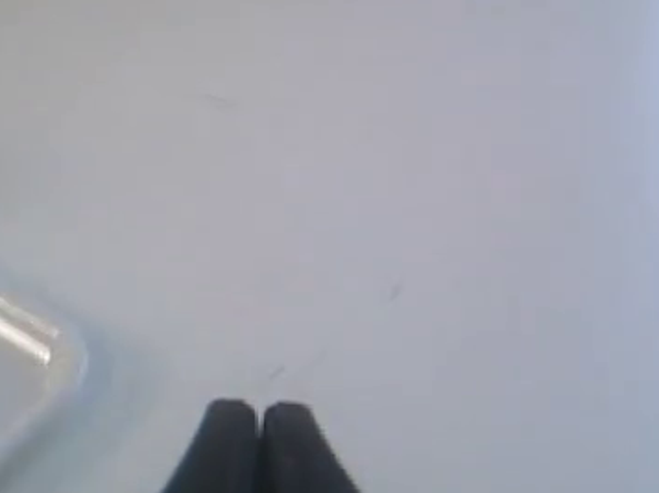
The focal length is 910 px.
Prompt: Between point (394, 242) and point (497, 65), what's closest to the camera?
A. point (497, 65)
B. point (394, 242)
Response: B. point (394, 242)

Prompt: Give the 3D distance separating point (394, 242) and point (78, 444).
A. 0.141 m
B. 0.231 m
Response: A. 0.141 m

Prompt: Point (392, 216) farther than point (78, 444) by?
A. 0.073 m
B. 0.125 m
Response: A. 0.073 m

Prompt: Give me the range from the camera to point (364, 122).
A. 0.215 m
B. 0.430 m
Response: B. 0.430 m

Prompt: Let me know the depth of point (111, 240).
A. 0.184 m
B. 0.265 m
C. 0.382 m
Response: C. 0.382 m

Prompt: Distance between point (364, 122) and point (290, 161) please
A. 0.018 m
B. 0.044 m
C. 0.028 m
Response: B. 0.044 m

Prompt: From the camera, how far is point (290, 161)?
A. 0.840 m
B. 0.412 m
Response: B. 0.412 m

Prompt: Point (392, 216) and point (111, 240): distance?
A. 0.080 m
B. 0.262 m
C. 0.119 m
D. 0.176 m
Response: C. 0.119 m

